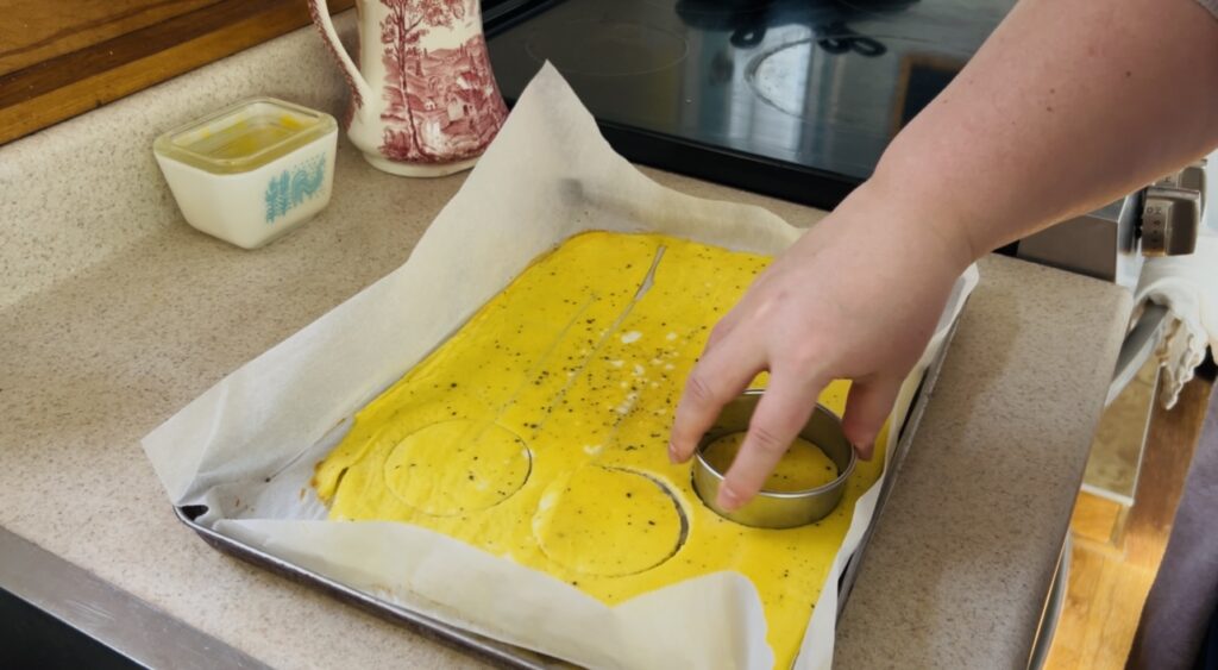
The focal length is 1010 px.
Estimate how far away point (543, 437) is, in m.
0.61
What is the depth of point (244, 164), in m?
0.78
